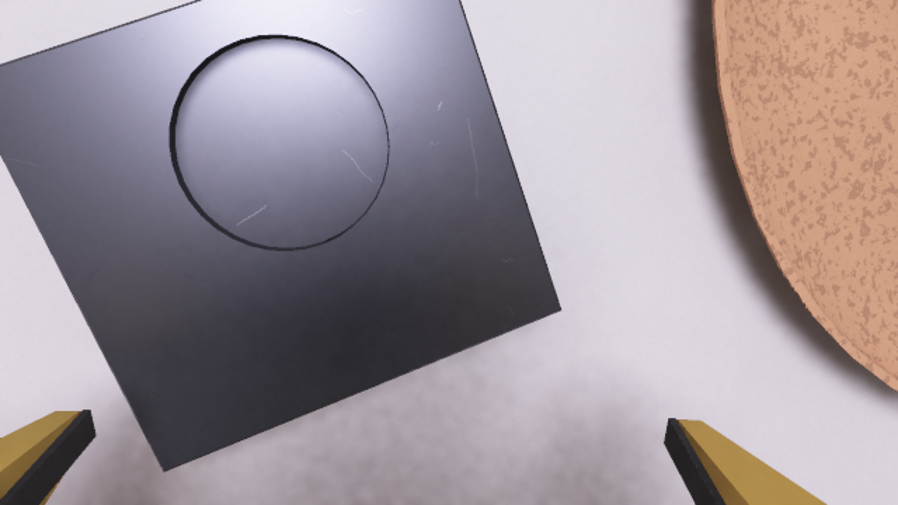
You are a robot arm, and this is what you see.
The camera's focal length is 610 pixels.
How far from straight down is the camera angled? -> roughly 14 deg
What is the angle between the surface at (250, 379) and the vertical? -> roughly 90 deg
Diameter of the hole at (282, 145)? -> roughly 3.6 cm
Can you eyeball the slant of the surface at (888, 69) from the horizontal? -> roughly 0 deg
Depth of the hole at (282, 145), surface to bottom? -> roughly 0.4 cm
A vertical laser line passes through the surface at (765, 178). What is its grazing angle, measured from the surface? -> roughly 64 deg
